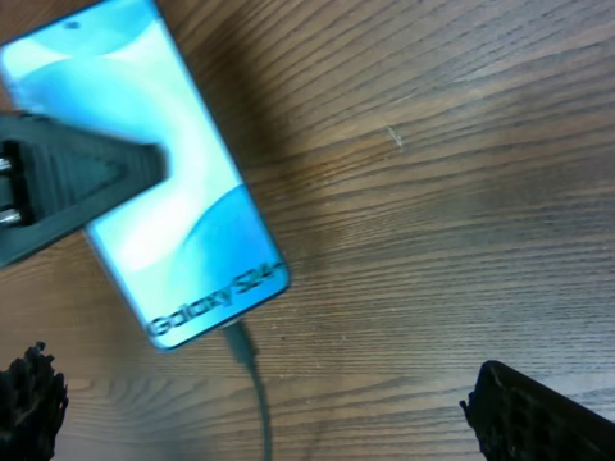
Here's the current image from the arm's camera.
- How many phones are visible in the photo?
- One phone
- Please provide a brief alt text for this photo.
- Gripper near a device on a brown surface
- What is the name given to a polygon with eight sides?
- An octagon
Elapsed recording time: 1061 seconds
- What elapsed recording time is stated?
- The stated elapsed recording time is 1061 seconds.
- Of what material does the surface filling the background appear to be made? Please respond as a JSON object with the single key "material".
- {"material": "wood"}
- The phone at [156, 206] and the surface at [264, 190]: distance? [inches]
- It comes to 3.9 inches.
